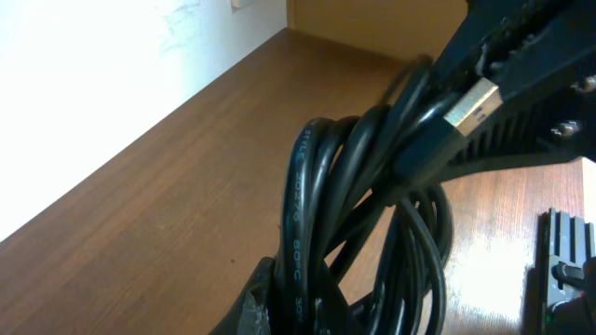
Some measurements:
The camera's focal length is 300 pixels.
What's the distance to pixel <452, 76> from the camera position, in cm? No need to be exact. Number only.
11

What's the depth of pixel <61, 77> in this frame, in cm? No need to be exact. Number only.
46

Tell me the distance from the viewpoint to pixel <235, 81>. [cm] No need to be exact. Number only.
77

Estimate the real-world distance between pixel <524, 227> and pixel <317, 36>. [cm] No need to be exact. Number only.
73

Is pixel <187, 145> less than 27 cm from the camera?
No.

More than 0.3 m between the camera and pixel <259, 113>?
Yes.

